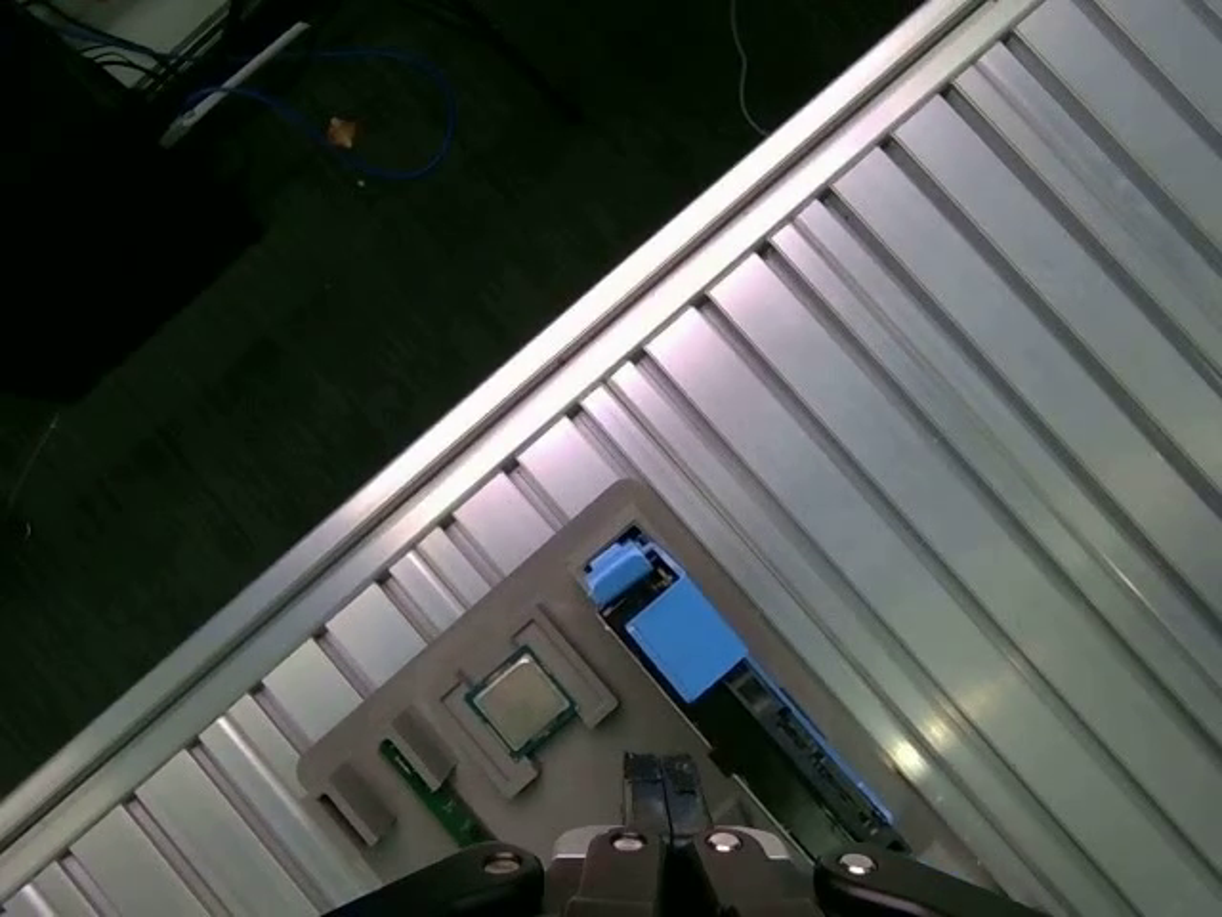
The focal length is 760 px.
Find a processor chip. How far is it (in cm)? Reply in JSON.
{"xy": [520, 698], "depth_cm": 33.0}
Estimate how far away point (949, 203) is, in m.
0.36
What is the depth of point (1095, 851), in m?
0.34
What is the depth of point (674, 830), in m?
0.12
